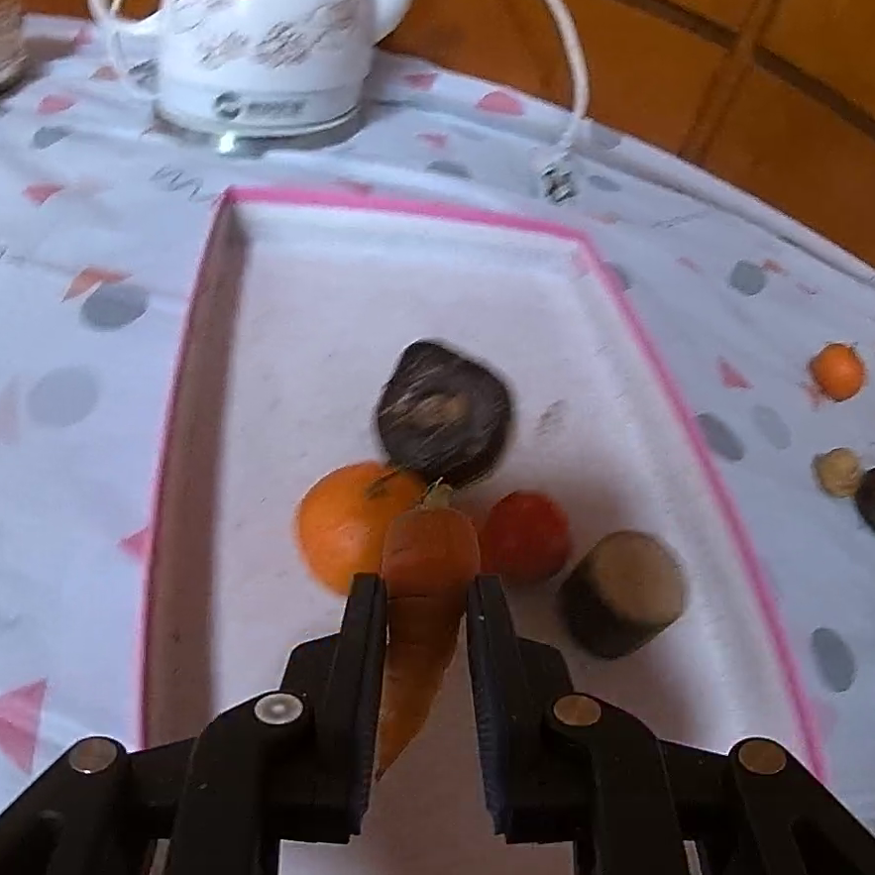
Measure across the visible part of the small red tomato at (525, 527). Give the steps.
True size: about 2.9 cm
Endpoints: (525, 491), (525, 584)
Size in the image = 584 - 491 = 93 px
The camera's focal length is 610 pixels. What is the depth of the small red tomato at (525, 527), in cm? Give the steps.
Depth = focal length * true size / size in the image = 610 * 2.9 / 93 = 19.0 cm
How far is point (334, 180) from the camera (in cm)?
33.1
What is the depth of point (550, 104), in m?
0.459
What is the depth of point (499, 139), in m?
0.446
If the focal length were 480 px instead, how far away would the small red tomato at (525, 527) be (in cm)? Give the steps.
Depth = focal length * true size / size in the image = 480 * 2.9 / 93 = 15.0 cm
